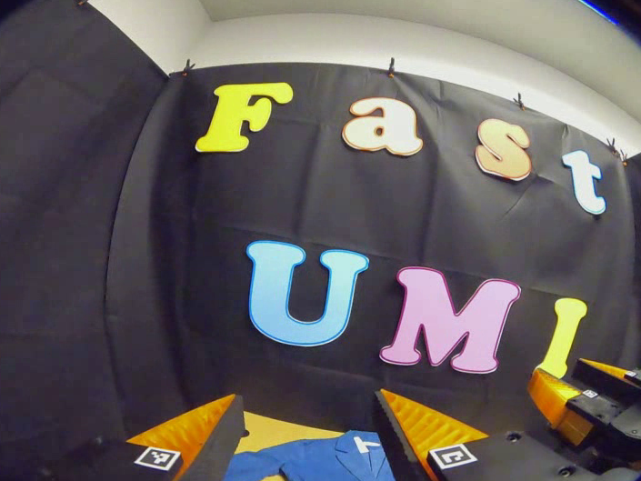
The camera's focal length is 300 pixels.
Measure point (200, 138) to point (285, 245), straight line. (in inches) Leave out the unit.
20.1
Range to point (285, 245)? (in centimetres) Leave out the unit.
79.4
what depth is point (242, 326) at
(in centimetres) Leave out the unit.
78.1
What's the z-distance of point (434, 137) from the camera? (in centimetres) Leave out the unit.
78.6
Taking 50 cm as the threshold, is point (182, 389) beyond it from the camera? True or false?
True.
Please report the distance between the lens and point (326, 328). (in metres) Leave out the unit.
0.755
